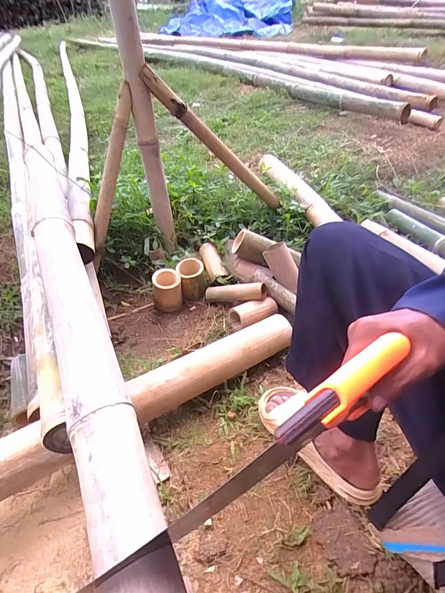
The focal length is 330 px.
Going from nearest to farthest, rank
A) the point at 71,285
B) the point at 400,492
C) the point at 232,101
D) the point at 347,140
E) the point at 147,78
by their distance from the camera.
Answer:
the point at 400,492
the point at 71,285
the point at 147,78
the point at 347,140
the point at 232,101

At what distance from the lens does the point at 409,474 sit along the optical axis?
0.412 meters

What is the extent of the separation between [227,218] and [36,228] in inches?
22.89

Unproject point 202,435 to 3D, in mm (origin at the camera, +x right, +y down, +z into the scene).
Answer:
(-42, 289, 687)

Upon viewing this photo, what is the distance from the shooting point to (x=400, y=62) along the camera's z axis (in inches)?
74.18

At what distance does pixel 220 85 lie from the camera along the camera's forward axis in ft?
6.323

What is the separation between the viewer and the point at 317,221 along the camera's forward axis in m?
1.091

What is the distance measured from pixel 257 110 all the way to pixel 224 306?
1276 mm

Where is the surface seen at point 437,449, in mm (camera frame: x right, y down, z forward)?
(250, 178, 383)

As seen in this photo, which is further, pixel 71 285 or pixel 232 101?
pixel 232 101

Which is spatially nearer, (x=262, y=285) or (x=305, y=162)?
(x=262, y=285)

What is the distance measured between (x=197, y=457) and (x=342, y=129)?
1.534 meters

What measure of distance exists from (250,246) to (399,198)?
2.290ft

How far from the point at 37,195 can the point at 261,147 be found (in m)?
0.987

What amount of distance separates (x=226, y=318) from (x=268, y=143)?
954 mm

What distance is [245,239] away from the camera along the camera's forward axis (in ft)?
3.063

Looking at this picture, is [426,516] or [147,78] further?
[147,78]

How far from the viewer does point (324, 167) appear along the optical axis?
4.266 ft

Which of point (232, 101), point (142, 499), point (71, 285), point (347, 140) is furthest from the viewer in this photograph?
point (232, 101)

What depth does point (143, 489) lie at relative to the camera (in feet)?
1.219

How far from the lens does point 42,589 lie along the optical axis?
500mm

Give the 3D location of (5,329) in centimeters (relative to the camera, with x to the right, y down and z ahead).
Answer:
(-58.9, 9.0, 89.8)

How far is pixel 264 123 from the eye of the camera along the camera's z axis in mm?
1600
